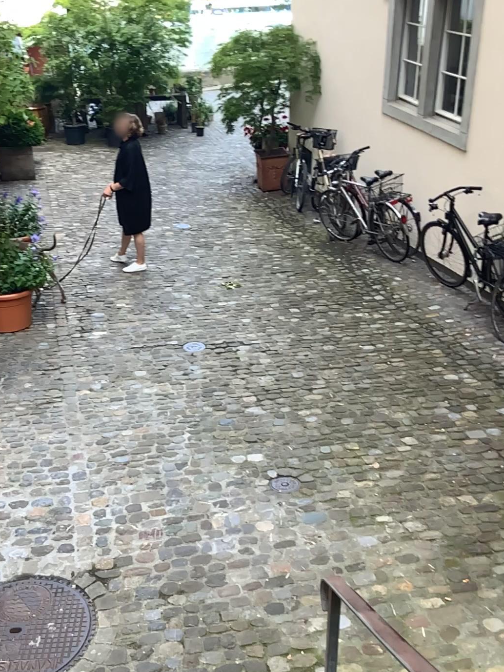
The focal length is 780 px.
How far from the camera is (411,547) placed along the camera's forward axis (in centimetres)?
402

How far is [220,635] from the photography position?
3.48 meters

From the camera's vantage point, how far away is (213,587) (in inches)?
148

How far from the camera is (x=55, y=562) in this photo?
155 inches

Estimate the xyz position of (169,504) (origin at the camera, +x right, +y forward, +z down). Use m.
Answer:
(-0.47, 4.40, 0.96)

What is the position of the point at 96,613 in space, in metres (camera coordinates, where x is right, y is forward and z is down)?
(-0.74, 3.62, 1.32)

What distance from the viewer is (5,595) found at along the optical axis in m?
3.73

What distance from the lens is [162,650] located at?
3.41 m

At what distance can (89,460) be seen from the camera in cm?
482

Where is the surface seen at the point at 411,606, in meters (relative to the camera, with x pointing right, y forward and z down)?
(0.74, 3.62, 1.26)

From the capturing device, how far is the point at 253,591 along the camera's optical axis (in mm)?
3747

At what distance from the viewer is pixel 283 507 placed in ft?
14.3
